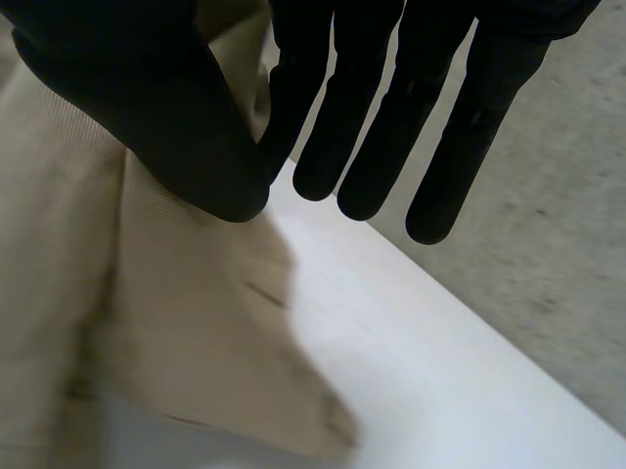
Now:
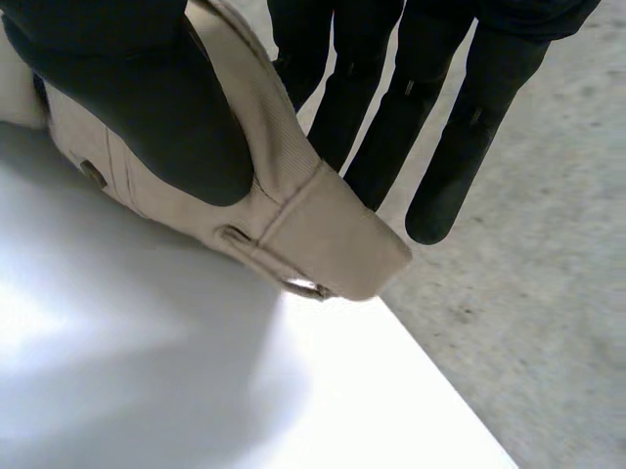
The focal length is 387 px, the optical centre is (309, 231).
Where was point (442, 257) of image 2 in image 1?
[512, 254]
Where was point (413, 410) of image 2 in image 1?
[506, 400]
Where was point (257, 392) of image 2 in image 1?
[363, 395]
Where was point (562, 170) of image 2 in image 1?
[616, 150]
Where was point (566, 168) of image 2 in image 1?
[620, 148]
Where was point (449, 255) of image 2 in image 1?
[519, 251]
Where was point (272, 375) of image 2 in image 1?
[372, 382]
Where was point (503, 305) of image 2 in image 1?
[583, 290]
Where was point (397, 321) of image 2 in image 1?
[481, 321]
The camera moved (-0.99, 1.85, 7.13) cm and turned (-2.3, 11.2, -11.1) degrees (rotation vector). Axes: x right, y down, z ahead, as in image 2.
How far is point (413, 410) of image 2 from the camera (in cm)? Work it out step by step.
In image 1: (506, 400)
Lens distortion: small
Corrected for the turn = (506, 400) rotated by (2.3, -11.2, 11.1) degrees = (386, 396)
Disparity in x = 386 − 413 = -27 px
Pixels from centre = 386 − 309 = 77 px
Depth = (focal length × move right − pixels from centre × move ahead) / disparity = (387 × (-0.99) − 77 × 7.13) / (-27) = (-383.13 − 549.01) / (-27) = -932.14 / (-27) = 34.5 cm
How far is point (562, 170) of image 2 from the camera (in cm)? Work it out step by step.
In image 1: (616, 150)
Lens distortion: small
Corrected for the turn = (616, 150) rotated by (2.3, -11.2, 11.1) degrees = (519, 192)
Disparity in x = 519 − 562 = -43 px
Pixels from centre = 519 − 309 = 210 px
Depth = (focal length × move right − pixels from centre × move ahead) / disparity = (387 × (-0.99) − 210 × 7.13) / (-43) = (-383.13 − 1497.3) / (-43) = -1880.43 / (-43) = 43.7 cm
